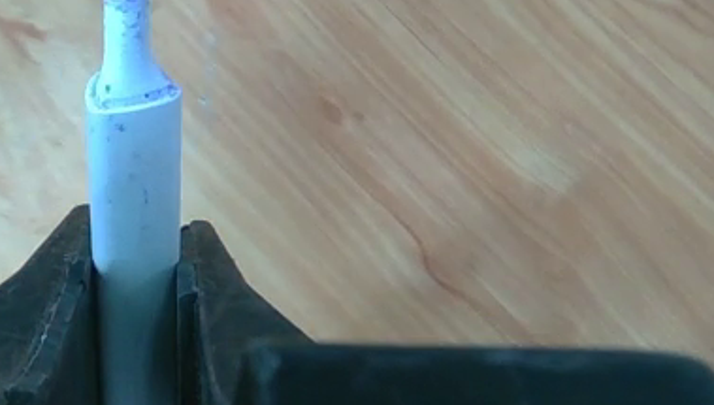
Tell me the distance between the camera and the spot at <294, 104>. [centimetres] No need to be exact. Just the number. -> 27
How far is the spot at <500, 272> to the spot at <289, 83> (centimetres)? No need to be exact. Just the number. -> 9
From the spot at <292, 296>, how far is the spot at <6, 130> (centimetres)? No need to be exact. Just the number. -> 11
depth from camera for the spot at <289, 83>
[centimetres] No need to be exact. Just the number. -> 27
Can you tell how far the spot at <292, 296> is from the camera (centimetres)? No need to be exact. Just the number. -> 26
Quick check: how far is the spot at <294, 104> from the spot at <296, 193> (centimetres)? No need to be exact. Just the number. -> 3
Depth of the spot at <296, 193> from the viewer (centimetres)? No need to be exact. Just the number. -> 26
Depth reading at the spot at <6, 130> (centimetres)? No need to be exact. Just the number. -> 26
